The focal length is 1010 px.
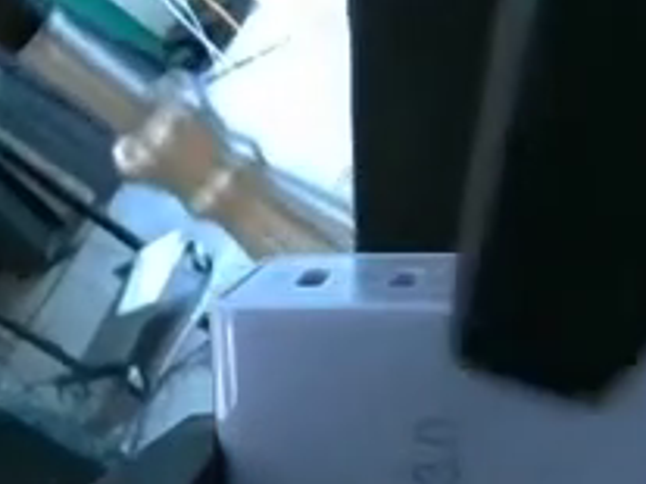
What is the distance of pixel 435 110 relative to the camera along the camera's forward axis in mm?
128

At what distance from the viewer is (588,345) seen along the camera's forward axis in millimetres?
69

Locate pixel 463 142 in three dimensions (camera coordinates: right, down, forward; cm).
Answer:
(1.8, -1.3, 12.9)

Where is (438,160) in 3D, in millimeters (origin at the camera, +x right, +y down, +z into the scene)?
(15, -10, 128)

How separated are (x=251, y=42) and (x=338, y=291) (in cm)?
478.2

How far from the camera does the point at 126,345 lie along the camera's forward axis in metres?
3.466

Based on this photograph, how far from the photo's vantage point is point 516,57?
0.063m

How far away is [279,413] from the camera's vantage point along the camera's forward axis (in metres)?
0.096

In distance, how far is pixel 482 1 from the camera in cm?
12.9

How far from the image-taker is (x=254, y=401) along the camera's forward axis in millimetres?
96

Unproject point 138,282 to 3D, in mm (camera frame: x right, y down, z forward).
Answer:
(-657, 148, 3628)

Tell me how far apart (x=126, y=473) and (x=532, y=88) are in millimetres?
51

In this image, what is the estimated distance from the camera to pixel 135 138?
0.325 metres

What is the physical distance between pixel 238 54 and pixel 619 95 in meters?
4.845

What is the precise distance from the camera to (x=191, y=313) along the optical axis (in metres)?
3.411

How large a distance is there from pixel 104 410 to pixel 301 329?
11.338ft
